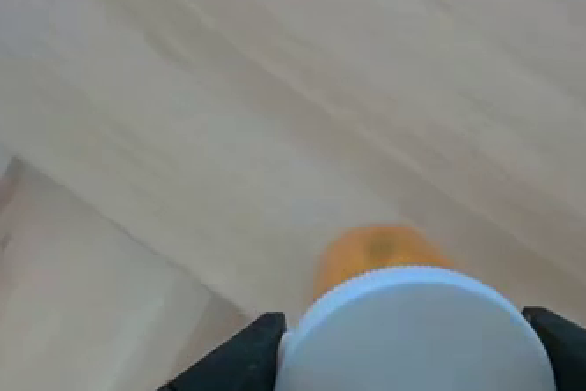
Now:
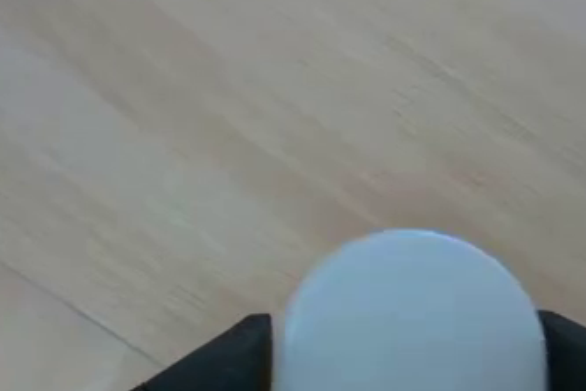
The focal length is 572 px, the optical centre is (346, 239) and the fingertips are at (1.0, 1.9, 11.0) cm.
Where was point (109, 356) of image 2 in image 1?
[162, 282]
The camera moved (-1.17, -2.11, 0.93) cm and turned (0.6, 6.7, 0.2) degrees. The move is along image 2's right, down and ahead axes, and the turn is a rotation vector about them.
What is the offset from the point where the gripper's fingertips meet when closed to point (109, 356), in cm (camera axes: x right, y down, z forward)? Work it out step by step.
In image 1: (162, 282)
Lens distortion: small
Corrected for the turn = (162, 282) rotated by (-0.6, -6.7, -0.2) degrees = (85, 291)
Shift in y = 291 - 356 = -65 px
Pixels from centre = 291 - 239 = 52 px
Depth = (focal length * move down - pixels from centre * move ahead) / shift = (572 * (-2.11) - 52 * 0.93) / (-65) = (-1206.92 - 48.36) / (-65) = -1255.28 / (-65) = 19.3 cm
Right of the camera = (x - centre x) * depth / focal length = (109 - 346) * 19.3 / 572 = -8.0 cm
Down from the camera = (y - centre y) * depth / focal length = (356 - 239) * 19.3 / 572 = 3.9 cm
Offset = (right, down, depth) - fingertips = (-8.0, 3.9, 19.3) - (1.0, 1.9, 11.0) = (-9.0, 2.0, 8.3) cm
Between the fingers? no
